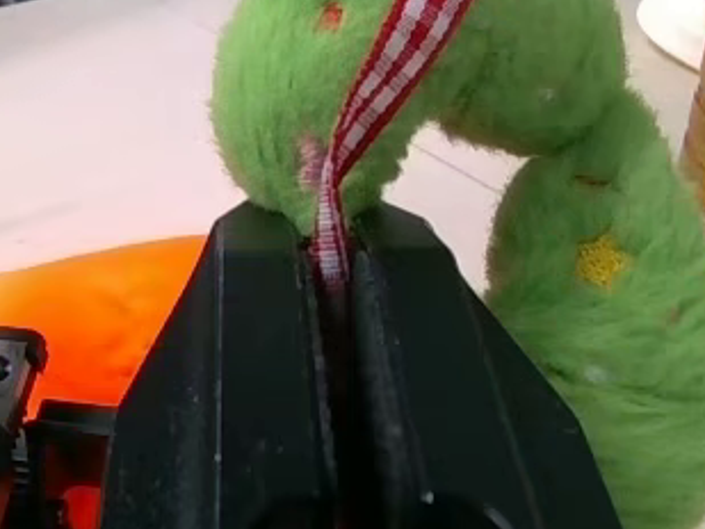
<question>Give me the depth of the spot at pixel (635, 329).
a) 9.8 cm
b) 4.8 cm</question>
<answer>a)</answer>
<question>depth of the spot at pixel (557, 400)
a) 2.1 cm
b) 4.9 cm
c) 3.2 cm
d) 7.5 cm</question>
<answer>d)</answer>
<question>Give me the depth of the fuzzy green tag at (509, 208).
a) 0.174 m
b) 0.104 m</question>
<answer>b)</answer>
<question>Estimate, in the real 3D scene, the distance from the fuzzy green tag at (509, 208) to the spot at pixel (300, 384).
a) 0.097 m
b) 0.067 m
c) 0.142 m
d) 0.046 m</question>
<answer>d)</answer>
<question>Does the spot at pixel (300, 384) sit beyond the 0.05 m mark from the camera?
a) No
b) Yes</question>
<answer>b)</answer>
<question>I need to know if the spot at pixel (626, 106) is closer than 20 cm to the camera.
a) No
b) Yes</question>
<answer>b)</answer>
